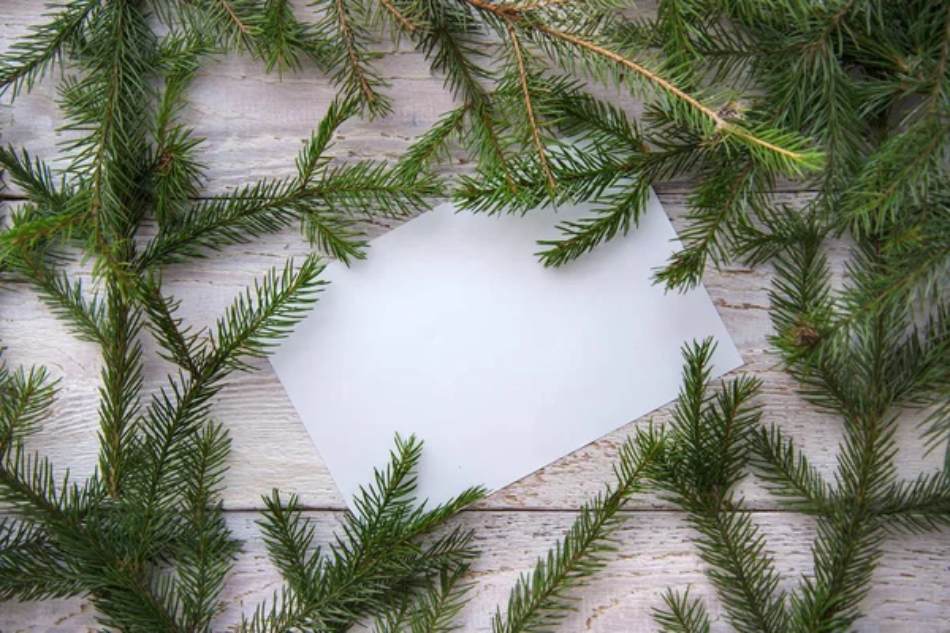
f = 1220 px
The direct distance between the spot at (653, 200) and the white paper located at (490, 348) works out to 4.7 in.
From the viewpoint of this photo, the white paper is 25.8 in away.
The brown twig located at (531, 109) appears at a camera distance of 24.0 in.
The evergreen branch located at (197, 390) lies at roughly 24.7 in from the camera.
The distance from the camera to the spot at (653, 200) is 25.8 in.
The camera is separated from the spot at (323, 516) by 25.8 in.
